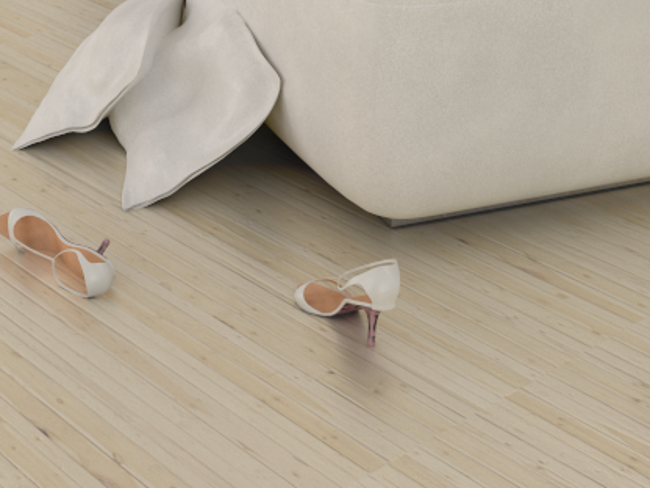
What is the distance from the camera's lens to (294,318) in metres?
2.28

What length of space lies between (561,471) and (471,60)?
0.73 meters

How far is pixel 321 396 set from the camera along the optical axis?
2088 mm

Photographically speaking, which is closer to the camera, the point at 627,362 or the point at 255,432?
the point at 255,432

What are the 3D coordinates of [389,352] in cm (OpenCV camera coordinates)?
(10, 17, 220)

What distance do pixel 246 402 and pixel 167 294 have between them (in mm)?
340

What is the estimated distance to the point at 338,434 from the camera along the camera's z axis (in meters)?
2.01

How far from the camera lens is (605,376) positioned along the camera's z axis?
85.4 inches

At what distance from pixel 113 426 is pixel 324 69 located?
0.77 meters

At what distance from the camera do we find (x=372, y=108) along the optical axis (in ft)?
7.69

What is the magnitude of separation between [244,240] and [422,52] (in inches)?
19.1

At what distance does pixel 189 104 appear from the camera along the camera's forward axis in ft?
9.17

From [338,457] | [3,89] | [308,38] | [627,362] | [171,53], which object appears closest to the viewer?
[338,457]

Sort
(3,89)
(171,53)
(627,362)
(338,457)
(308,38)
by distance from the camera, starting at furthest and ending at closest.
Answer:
(3,89) → (171,53) → (308,38) → (627,362) → (338,457)

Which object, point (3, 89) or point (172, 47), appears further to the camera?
point (3, 89)

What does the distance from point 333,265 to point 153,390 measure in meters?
0.49

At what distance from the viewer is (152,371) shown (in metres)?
2.13

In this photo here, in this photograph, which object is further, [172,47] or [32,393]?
[172,47]

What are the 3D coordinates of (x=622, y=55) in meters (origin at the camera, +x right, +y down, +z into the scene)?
(0.51, -0.33, 2.46)

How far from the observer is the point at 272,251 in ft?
8.14

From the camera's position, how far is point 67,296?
232 cm

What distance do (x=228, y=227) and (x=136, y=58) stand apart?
454 millimetres

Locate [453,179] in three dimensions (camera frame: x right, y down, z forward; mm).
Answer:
(220, -113, 2434)
